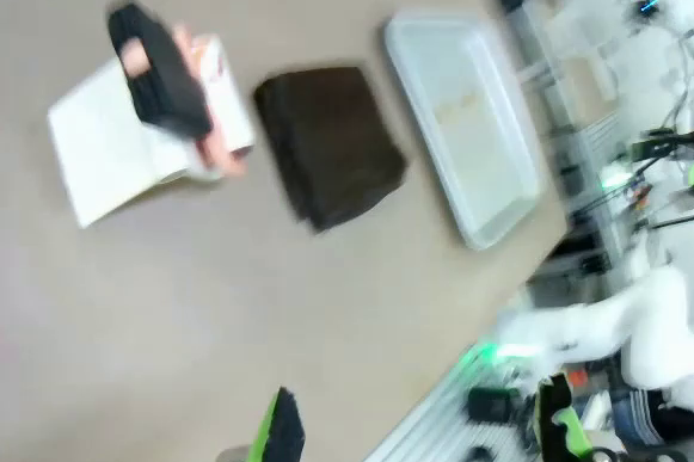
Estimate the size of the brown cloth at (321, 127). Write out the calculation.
True span ≈ 17.6 cm
Edges: (295, 72), (363, 213)
Span in pixels = √((363 - 295)² + (213 - 72)²) = 157 px
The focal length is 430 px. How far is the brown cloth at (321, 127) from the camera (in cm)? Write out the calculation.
Depth = focal length · true span / span in pixels = 430 · 17.6 / 157 = 48.2 cm
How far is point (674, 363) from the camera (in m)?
0.621
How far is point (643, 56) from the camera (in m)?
2.758
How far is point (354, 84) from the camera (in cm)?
49.9
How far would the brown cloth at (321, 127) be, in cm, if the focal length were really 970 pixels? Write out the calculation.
Depth = focal length · true span / span in pixels = 970 · 17.6 / 157 = 108.7 cm
